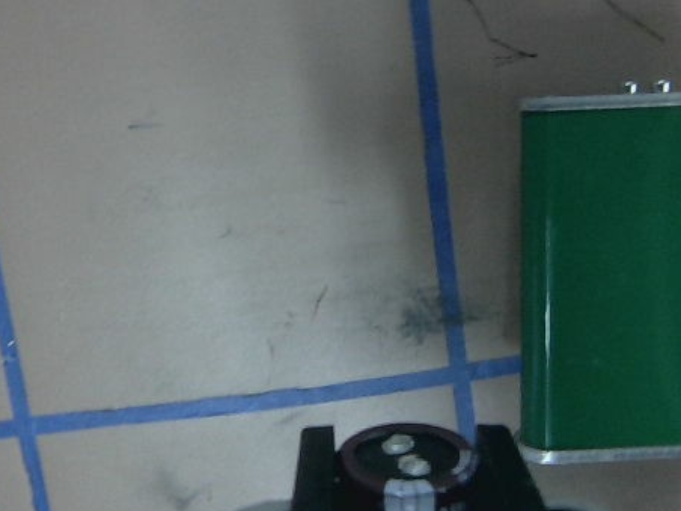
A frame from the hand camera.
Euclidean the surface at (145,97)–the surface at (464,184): 7 inches
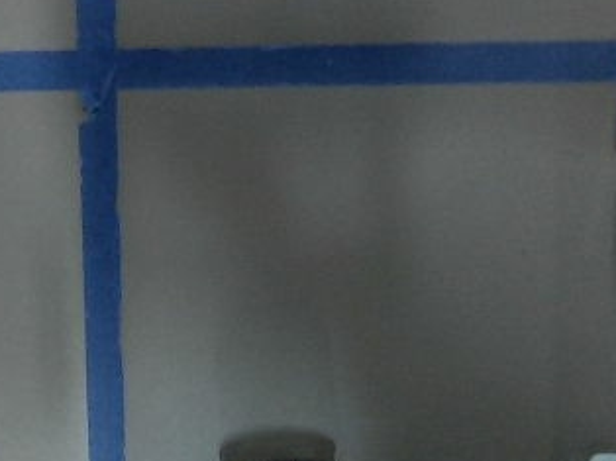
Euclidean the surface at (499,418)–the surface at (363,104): 4 inches
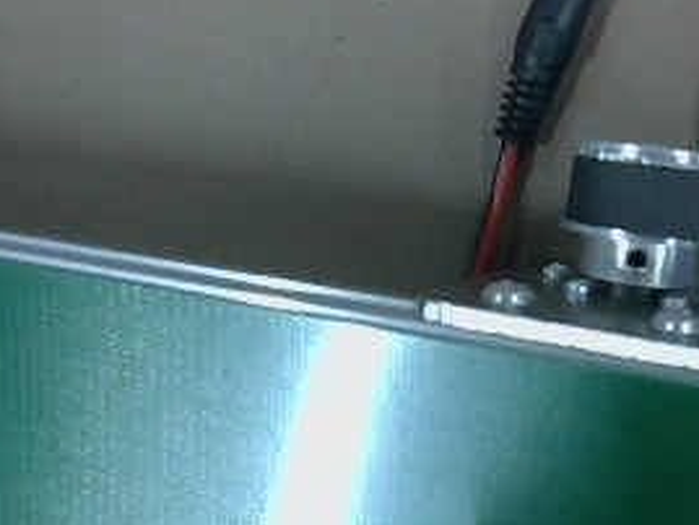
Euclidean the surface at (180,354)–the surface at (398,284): 3 inches
